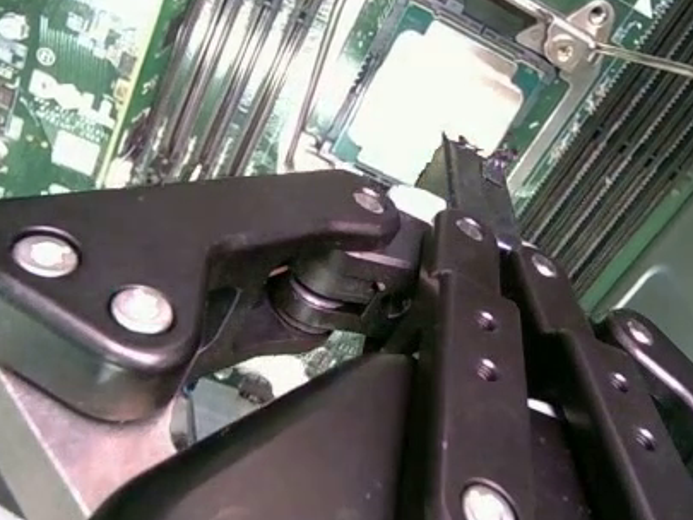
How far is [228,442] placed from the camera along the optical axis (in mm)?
67

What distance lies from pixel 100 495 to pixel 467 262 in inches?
2.50

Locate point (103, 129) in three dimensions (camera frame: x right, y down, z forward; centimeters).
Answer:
(-7.6, -4.2, 22.0)

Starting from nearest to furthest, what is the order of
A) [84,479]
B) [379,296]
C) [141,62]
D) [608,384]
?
1. [84,479]
2. [608,384]
3. [379,296]
4. [141,62]

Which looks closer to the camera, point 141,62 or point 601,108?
point 141,62

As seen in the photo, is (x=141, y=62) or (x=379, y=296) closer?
(x=379, y=296)

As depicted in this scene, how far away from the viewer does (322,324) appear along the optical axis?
0.367ft

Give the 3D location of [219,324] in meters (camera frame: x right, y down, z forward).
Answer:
(-0.018, 0.009, 0.100)

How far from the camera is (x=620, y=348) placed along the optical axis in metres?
0.11

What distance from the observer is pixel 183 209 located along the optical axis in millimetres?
90

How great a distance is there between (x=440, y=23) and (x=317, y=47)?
37mm

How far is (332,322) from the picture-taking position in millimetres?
112

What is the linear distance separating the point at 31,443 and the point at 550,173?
179 mm

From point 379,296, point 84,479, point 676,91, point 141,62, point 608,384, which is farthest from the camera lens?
point 676,91

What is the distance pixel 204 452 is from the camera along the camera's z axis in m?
0.07

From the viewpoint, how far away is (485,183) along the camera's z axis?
145mm

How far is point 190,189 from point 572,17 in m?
0.14

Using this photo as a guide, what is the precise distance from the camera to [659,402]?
0.345ft

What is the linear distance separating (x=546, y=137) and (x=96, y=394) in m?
0.17

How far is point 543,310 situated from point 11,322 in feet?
0.25

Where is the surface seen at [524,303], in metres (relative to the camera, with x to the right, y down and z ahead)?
(0.030, 0.007, 0.112)

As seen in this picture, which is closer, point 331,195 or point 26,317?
point 26,317

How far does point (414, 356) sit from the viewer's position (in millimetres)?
95
